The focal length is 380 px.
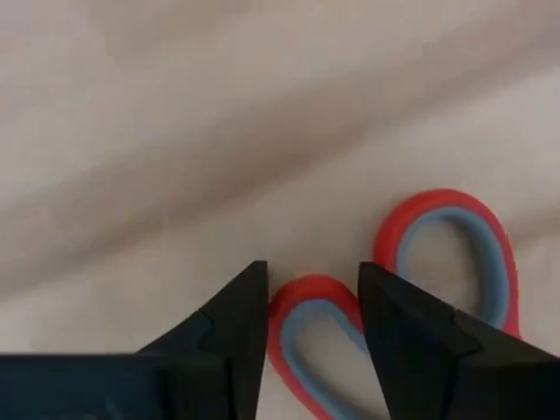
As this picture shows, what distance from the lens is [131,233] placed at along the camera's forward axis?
11.1 centimetres

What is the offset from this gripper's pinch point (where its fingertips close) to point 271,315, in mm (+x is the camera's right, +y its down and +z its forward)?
(-12, 12, 3)

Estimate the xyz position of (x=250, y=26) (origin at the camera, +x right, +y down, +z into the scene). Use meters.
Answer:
(-0.008, -0.052, 0.106)

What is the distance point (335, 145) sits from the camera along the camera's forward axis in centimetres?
11.2

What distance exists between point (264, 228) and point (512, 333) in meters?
0.08

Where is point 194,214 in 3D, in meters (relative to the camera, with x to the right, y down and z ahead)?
(-0.025, 0.001, 0.112)

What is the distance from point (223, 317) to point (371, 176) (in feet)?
0.21

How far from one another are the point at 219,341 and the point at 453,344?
0.04 meters

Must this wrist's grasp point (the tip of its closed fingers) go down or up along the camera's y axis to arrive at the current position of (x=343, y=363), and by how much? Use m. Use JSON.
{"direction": "down", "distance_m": 0.030}

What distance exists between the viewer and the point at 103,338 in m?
0.11

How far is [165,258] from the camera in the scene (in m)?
0.11

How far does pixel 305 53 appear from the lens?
108mm

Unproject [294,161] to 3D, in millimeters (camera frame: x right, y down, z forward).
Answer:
(4, -14, 112)

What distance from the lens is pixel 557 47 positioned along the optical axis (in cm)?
11.2

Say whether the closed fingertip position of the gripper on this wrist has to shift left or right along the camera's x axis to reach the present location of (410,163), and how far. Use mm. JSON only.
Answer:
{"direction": "right", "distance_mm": 30}

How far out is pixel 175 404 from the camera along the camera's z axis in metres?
0.04

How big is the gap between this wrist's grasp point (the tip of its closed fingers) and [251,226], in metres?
0.02

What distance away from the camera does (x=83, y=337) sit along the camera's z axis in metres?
0.11

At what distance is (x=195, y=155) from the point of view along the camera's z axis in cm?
11.0

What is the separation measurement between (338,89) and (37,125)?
8.7cm
